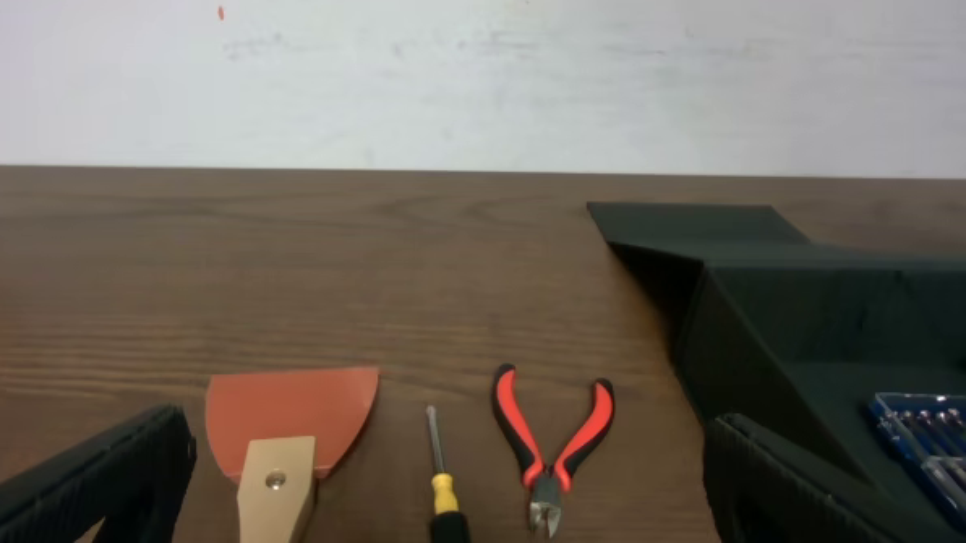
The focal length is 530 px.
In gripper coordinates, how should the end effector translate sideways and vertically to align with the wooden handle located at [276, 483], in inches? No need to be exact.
3 in left; 6 in down
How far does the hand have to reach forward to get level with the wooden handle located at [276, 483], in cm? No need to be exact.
about 11 cm
